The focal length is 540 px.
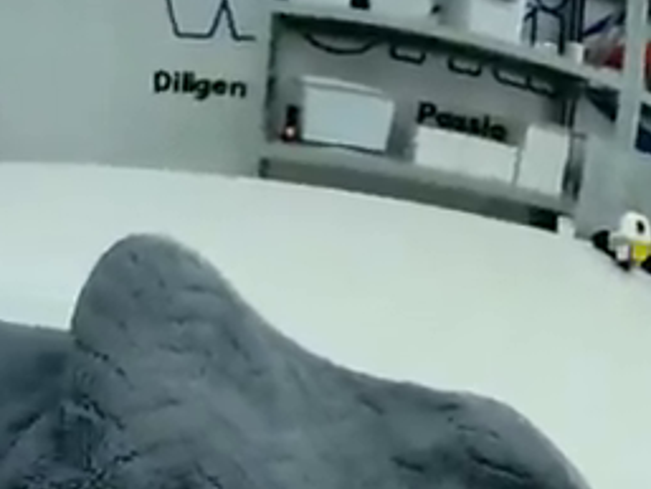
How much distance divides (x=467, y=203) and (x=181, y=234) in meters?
2.11

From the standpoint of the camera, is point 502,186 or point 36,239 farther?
point 502,186

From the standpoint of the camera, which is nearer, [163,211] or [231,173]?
[163,211]

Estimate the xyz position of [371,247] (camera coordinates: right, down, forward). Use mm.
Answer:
(54, 2, 634)

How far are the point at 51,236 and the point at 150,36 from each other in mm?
2222

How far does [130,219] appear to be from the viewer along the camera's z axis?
599 millimetres

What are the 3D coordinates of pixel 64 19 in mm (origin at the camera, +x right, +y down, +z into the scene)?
(-1205, -1181, 2285)

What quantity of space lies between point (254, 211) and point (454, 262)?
273mm

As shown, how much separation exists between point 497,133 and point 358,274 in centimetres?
231.9

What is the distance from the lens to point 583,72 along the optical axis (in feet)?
6.36

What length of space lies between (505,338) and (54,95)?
2.58m

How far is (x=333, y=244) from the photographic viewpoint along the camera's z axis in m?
0.61

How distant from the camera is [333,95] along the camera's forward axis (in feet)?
7.04

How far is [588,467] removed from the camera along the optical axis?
267mm

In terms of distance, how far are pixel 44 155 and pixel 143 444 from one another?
107.06 inches

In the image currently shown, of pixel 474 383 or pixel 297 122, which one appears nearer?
pixel 474 383

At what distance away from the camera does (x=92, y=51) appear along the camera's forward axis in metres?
2.37

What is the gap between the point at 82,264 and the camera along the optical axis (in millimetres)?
436

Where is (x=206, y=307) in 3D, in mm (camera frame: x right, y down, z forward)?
(-51, 27, 227)

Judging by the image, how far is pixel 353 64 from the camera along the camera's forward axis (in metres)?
2.49

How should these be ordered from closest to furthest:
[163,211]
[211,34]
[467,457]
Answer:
[467,457] < [163,211] < [211,34]

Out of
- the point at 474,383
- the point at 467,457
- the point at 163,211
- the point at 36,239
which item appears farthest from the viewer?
the point at 163,211

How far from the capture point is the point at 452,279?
1.848ft
